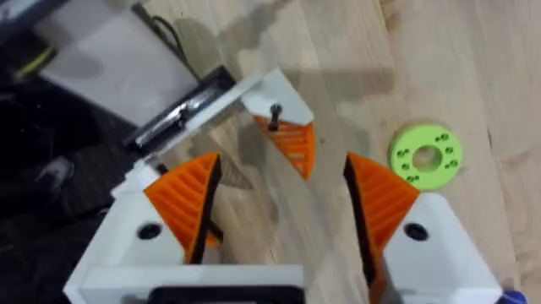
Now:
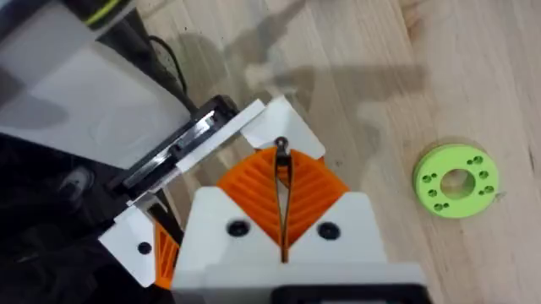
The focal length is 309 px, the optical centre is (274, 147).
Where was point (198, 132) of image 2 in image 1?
[204, 96]
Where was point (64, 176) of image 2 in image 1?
[42, 167]
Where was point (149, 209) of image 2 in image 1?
[156, 168]
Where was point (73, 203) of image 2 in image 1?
[51, 194]
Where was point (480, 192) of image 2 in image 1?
[446, 166]
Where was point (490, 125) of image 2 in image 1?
[455, 107]
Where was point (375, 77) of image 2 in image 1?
[356, 62]
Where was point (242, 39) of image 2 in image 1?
[235, 24]
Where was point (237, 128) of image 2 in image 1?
[238, 95]
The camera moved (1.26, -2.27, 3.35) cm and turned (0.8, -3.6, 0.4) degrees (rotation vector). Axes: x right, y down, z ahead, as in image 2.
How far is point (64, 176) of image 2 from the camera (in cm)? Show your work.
Same point in image 1: (42, 167)
Lens distortion: small
With the camera's turn undone = (42, 167) rotated by (-0.8, 3.6, -0.4) degrees = (71, 172)
Disparity in x = 71 - 64 = 7 px, too small to triangulate
Depth by eye ≈ 158.1 cm
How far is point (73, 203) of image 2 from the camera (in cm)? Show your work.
Same point in image 1: (51, 194)
Lens distortion: small
With the camera's turn undone = (51, 194) rotated by (-0.8, 3.6, -0.4) degrees = (79, 198)
Disparity in x = 79 - 73 = 6 px, too small to triangulate
Depth by eye ≈ 160.2 cm
